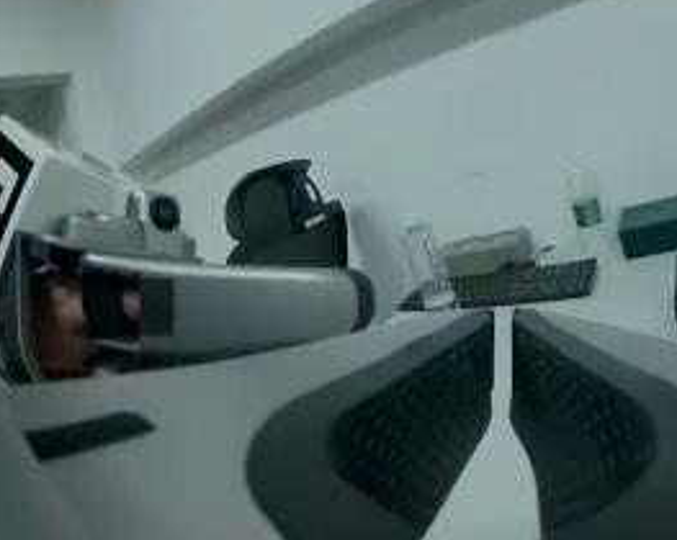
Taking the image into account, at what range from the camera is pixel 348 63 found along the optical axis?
1089mm

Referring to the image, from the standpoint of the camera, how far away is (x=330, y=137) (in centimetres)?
125.4

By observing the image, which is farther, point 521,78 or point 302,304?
point 521,78

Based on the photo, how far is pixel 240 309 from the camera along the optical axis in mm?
131

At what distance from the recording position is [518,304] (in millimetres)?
703

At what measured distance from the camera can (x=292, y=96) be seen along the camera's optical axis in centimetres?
131.2

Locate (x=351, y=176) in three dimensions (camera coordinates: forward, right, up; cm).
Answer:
(125.2, 3.2, 28.9)

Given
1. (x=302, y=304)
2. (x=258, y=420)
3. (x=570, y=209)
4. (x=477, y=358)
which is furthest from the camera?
(x=570, y=209)

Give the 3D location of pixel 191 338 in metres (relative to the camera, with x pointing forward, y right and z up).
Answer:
(0.132, -0.044, -0.022)

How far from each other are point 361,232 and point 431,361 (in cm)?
123.2

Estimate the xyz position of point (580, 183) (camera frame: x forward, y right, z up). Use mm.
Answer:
(722, 511, 162)

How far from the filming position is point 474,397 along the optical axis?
0.353 feet

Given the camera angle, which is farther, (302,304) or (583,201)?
(583,201)

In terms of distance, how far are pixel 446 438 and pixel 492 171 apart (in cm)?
91.9

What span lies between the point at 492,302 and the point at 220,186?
1.45m

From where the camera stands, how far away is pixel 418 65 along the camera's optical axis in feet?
3.05

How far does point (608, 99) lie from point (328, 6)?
757 millimetres

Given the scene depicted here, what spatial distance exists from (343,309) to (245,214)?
34.85 inches

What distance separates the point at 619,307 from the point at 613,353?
1.932ft

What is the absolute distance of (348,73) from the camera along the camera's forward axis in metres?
1.10

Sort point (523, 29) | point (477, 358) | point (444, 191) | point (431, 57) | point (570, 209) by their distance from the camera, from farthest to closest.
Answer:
point (444, 191)
point (431, 57)
point (570, 209)
point (523, 29)
point (477, 358)

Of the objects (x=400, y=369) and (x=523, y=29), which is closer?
(x=400, y=369)

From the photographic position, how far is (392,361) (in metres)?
0.09
